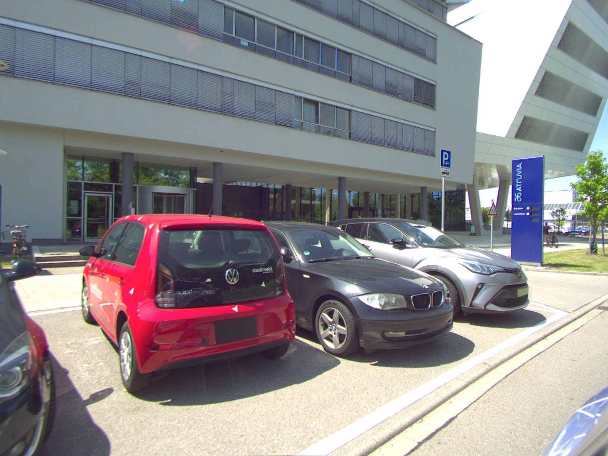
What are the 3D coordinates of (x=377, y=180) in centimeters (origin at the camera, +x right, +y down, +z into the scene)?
(501, -311, 2600)

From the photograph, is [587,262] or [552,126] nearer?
[587,262]

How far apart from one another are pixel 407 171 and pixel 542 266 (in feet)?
43.7

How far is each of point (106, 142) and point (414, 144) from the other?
19.3 meters

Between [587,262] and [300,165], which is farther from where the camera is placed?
[300,165]

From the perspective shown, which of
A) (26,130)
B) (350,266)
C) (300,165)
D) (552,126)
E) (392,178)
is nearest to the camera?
(350,266)

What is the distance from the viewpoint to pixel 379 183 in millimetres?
27619

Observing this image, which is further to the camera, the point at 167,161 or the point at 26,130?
the point at 167,161

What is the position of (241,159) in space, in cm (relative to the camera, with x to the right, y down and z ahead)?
(-317, -333, 1880)

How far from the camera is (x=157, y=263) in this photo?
3.08m

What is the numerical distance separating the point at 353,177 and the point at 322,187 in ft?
21.8

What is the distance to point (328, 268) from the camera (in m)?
4.55

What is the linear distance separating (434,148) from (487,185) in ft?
99.5

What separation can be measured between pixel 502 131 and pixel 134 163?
33.9 meters

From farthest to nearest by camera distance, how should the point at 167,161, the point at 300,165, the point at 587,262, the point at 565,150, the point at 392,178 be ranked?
the point at 565,150, the point at 392,178, the point at 300,165, the point at 167,161, the point at 587,262

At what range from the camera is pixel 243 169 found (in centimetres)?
2071

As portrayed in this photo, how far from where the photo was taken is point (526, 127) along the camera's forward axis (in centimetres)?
3783

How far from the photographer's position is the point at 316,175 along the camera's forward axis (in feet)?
77.0

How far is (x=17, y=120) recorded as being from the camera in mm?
12997

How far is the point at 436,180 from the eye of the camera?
94.7 feet

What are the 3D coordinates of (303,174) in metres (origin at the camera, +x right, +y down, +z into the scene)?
(-0.05, -3.11, 22.76)

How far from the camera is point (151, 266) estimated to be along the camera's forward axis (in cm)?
303

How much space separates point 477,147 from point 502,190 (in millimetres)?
15223
